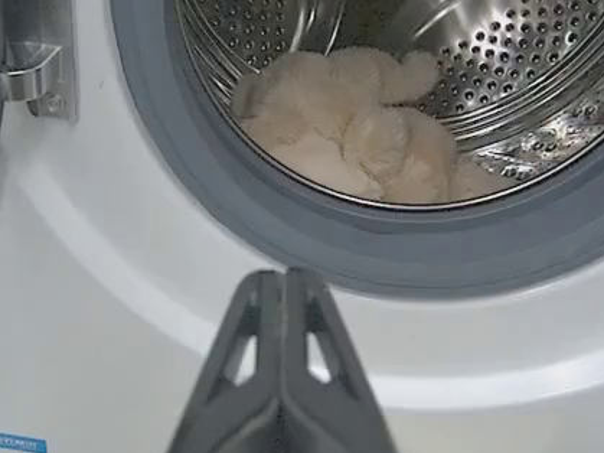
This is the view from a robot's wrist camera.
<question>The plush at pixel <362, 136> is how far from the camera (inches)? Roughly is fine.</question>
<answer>22</answer>
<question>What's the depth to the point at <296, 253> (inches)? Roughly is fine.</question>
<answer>17</answer>
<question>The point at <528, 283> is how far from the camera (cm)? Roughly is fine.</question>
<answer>44</answer>
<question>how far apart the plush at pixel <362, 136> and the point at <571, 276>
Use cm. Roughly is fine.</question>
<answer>20</answer>
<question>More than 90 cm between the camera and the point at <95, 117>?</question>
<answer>No.</answer>
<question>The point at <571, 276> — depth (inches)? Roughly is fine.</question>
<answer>17</answer>
